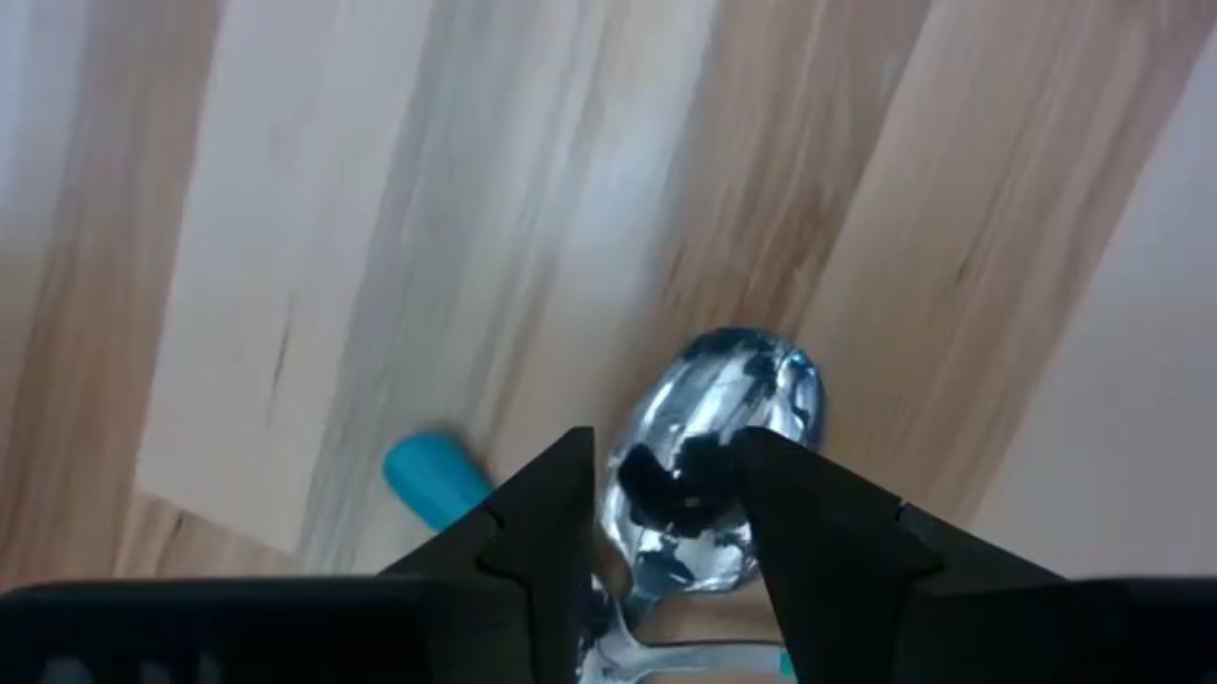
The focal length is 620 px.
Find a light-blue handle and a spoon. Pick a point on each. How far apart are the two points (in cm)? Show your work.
Light-blue handle: at (432, 475), depth ~ 12.5 cm
Spoon: at (736, 382), depth ~ 10.9 cm
Difference in the image plane ~ 6.2 cm
Depth difference = 12.5 - 10.9 = 1.6 cm
Total distance = sqrt(difference in the image plane**2 + depth difference**2) = sqrt(6.2**2 + 1.6**2) = 6.4 cm
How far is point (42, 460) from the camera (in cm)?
14.8
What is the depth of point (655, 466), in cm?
11.3
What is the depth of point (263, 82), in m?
0.124
